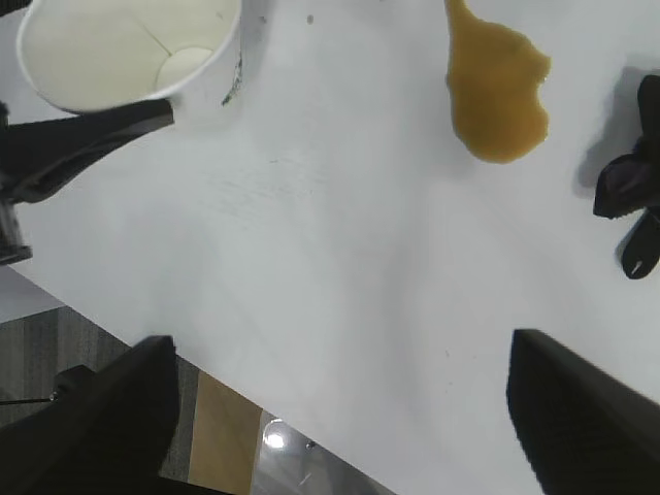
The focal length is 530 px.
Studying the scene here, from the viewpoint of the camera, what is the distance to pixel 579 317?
314 millimetres

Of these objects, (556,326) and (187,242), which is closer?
(556,326)

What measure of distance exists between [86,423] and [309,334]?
1.087 feet

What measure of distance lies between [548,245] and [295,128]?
7.72 inches

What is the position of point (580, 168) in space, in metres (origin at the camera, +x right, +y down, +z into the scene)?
(0.141, -0.039, 0.305)

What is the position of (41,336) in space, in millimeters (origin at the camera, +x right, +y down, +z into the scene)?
(-1013, 350, 1855)

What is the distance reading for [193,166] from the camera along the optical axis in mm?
451

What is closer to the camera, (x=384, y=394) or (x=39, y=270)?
(x=384, y=394)

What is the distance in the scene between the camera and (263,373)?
43.5 cm

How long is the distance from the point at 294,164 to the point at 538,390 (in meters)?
0.32

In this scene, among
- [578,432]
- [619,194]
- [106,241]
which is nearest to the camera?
[578,432]

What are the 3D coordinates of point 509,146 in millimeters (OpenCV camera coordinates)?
(106, -53, 318)

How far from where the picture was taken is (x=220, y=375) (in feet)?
1.50

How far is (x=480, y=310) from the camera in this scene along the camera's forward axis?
342 millimetres

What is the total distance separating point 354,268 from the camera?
0.38 meters

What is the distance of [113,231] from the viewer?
1.665 ft

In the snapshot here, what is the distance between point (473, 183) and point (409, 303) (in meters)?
0.09

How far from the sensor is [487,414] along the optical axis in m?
0.35

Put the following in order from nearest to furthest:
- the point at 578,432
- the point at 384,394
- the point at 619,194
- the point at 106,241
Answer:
the point at 578,432
the point at 619,194
the point at 384,394
the point at 106,241

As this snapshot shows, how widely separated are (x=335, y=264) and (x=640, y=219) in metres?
0.20

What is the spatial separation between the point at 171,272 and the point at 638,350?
363mm

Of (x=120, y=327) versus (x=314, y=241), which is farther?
(x=120, y=327)

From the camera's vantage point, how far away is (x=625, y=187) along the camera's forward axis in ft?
0.85
